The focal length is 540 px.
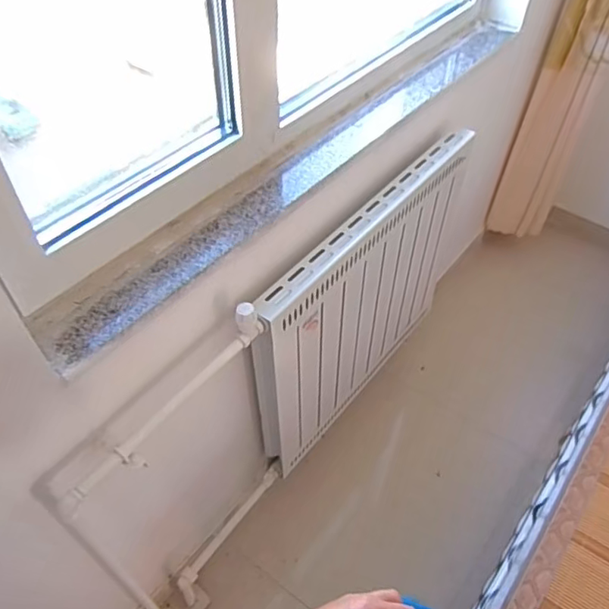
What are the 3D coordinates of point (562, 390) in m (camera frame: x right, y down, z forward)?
(1.053, 0.360, 2.149)

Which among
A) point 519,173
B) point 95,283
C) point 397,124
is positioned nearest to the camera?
point 95,283

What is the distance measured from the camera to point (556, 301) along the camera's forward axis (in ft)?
7.205

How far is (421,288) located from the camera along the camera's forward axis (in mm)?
1611

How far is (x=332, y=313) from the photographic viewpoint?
3.841ft

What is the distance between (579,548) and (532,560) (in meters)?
0.103

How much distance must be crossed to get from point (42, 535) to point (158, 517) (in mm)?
359

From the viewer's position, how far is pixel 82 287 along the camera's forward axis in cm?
84.5

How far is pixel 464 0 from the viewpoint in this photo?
150.5cm

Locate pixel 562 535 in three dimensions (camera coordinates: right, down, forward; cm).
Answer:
(51.9, 46.6, 100.8)

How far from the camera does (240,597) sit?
1.357m

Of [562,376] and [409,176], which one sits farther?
[562,376]

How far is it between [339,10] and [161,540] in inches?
53.77

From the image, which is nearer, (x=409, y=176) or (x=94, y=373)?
(x=94, y=373)

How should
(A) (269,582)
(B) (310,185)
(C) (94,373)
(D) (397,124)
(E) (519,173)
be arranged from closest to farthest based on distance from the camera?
(C) (94,373)
(B) (310,185)
(D) (397,124)
(A) (269,582)
(E) (519,173)

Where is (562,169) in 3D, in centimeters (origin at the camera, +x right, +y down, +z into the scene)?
(88.9, -44.5, 194.6)

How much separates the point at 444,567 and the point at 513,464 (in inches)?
16.42

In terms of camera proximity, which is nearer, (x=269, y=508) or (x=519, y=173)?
(x=269, y=508)

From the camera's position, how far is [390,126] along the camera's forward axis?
47.73 inches

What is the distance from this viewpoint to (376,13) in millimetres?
1512

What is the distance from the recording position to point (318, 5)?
1.457m

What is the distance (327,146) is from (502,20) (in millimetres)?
742

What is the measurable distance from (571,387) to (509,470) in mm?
768
